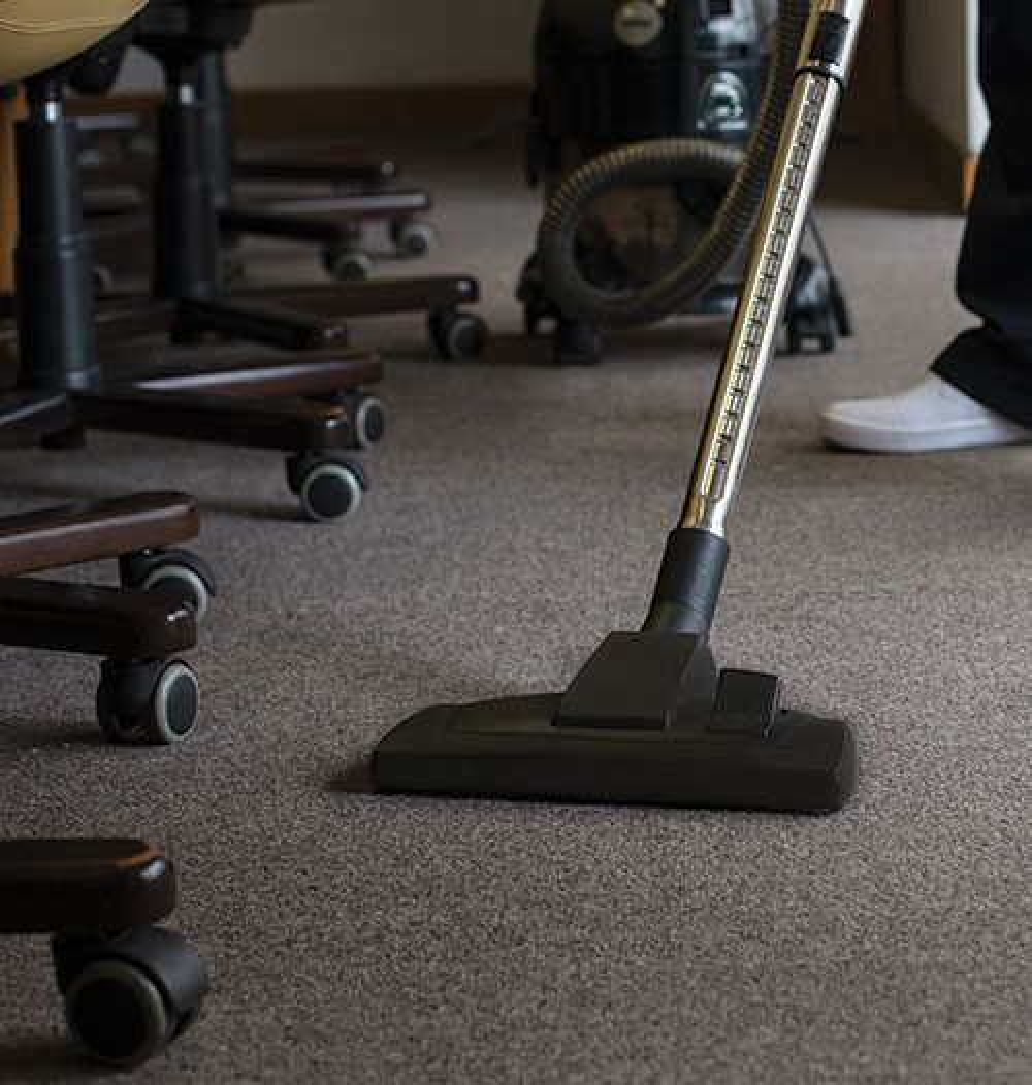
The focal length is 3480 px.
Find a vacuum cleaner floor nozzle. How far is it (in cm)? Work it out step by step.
Location: (632, 737)
Endpoints: (376, 749), (851, 737)
Span in pixels = √((851 - 376)² + (749 - 737)²) = 475 px
Physical span ≈ 26.5 cm
Distance from the camera = focal length · physical span / span in pixels = 3480 · 26.5 / 475 = 194.1 cm
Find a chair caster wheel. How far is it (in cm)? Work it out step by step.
Location: (129, 993)
Endpoints: (65, 1001), (207, 982)
Span in pixels = √((207 - 65)² + (1001 - 982)²) = 143 px
Physical span ≈ 7.1 cm
Distance from the camera = focal length · physical span / span in pixels = 3480 · 7.1 / 143 = 172.8 cm
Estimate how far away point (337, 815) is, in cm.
196.3
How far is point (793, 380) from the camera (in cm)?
287.5
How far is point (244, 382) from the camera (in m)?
2.589
